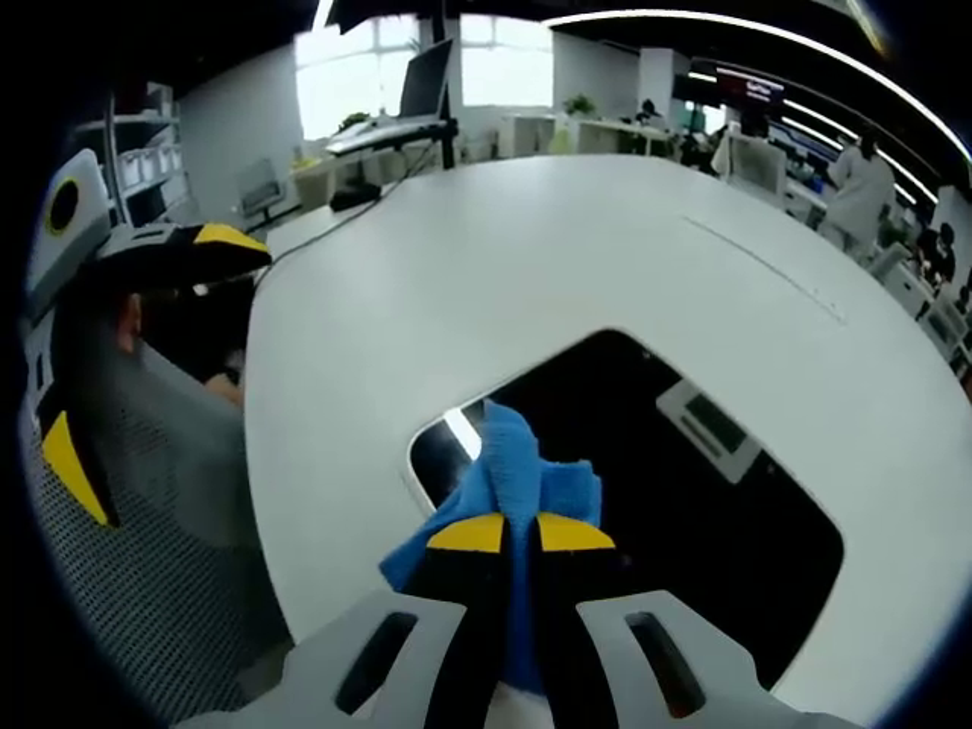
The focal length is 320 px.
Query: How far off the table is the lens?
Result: Approx. 14.5 cm
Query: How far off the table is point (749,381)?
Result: Approx. 0.0 cm
